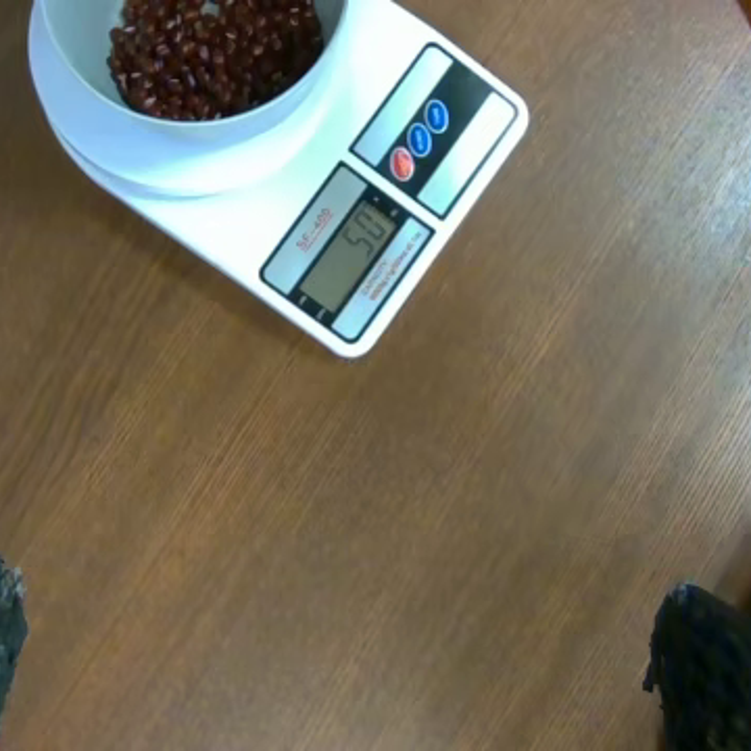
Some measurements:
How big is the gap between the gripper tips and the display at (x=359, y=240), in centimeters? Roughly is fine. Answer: approximately 24 centimeters
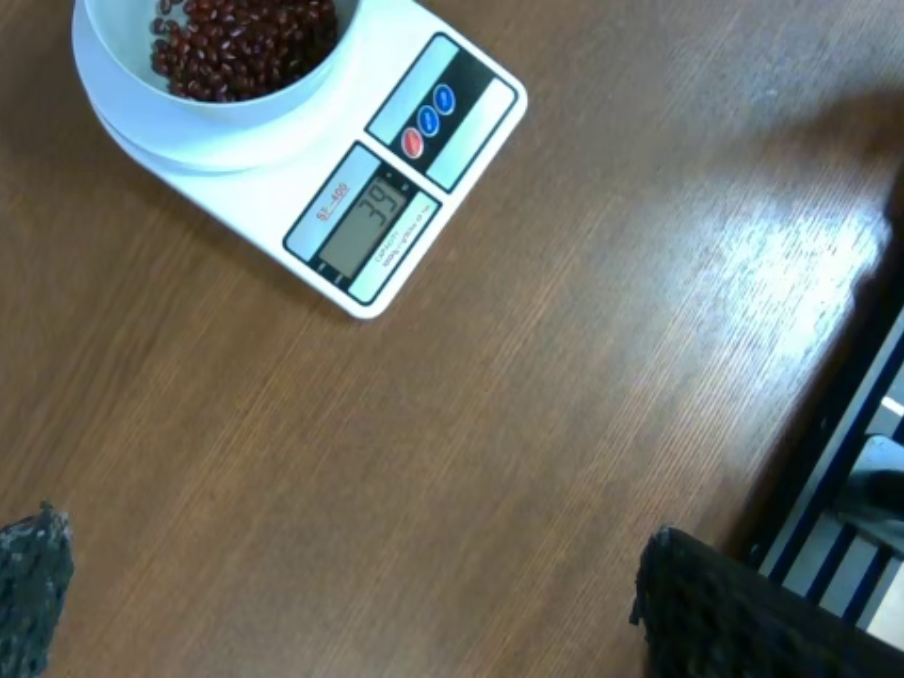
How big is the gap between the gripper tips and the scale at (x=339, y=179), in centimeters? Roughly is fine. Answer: approximately 25 centimeters
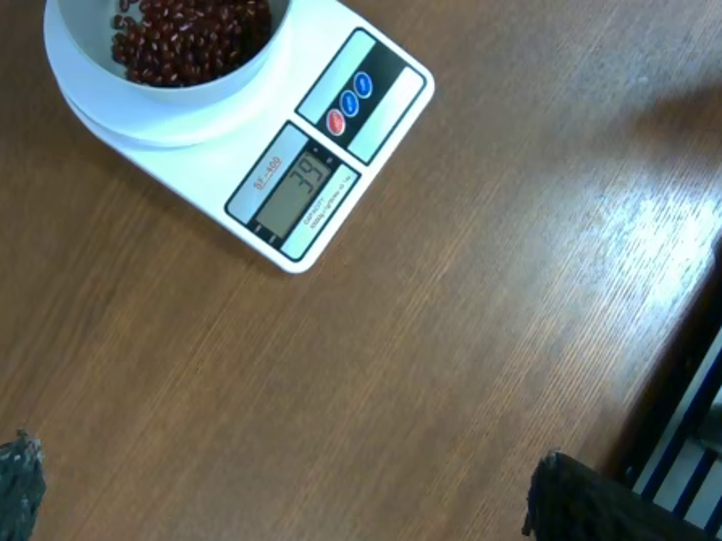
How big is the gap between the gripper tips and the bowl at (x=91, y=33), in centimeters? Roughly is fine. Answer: approximately 28 centimeters
